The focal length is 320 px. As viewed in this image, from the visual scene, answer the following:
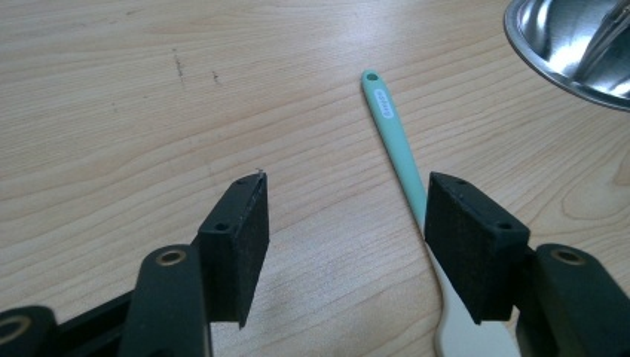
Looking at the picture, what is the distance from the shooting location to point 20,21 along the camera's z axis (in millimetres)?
236

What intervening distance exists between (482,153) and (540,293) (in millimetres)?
143

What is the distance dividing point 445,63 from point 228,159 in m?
0.166

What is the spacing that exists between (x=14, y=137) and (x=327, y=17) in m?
0.220

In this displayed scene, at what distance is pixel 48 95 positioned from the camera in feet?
0.657

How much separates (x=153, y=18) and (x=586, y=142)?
310 millimetres

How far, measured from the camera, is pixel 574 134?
0.201 metres

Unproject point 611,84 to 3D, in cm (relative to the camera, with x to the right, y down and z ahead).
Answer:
(20.1, -6.4, 21.8)

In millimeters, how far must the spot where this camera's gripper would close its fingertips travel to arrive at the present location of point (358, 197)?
60

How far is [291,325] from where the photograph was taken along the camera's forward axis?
0.139 meters

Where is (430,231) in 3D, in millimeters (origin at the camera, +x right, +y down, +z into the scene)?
(39, 18, 108)

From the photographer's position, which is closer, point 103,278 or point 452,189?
point 452,189

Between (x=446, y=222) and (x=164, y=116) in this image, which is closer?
(x=446, y=222)

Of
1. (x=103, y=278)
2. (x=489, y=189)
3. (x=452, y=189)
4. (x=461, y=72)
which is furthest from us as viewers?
(x=461, y=72)

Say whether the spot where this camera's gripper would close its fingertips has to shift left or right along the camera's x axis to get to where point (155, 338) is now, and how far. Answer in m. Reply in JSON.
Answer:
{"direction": "left", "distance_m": 0.034}

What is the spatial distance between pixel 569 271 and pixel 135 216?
0.172 m

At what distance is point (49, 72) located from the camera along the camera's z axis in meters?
0.211

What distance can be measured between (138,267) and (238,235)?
104 mm

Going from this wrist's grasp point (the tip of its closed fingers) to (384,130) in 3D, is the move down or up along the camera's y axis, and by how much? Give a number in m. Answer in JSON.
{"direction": "up", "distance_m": 0.036}

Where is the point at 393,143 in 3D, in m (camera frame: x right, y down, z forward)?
(0.044, -0.020, 0.184)

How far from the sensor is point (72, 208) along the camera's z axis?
16.2cm

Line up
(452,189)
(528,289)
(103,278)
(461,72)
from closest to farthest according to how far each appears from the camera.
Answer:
(528,289), (452,189), (103,278), (461,72)

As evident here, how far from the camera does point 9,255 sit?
0.492 ft

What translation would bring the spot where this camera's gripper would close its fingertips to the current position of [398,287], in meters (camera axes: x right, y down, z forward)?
(0.029, 0.043, 0.035)

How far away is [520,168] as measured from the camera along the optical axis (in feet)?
0.608

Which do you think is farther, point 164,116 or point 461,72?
point 461,72

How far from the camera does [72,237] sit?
15.5 cm
